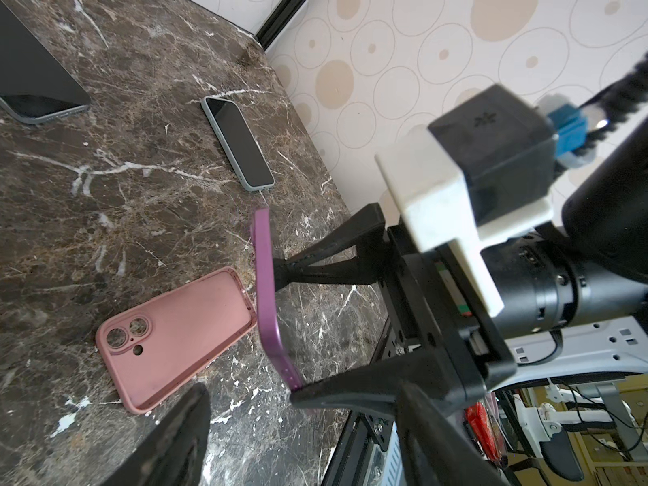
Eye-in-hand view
From the lens, the point at (x=373, y=348) is about 52.2 centimetres away.
Along the camera's viewing axis, the point at (x=384, y=73) is 64.1 centimetres out.
From the viewpoint of this photo, the point at (x=465, y=218) is 9.3 centimetres away.
From the viewpoint of this photo, the point at (x=104, y=292) is 21.2 centimetres away.
Compared with the point at (x=610, y=235), the point at (x=251, y=123) is farther from the lens by 36.0 centimetres.
In camera coordinates, the point at (x=206, y=182) has a depth of 34.7 centimetres.
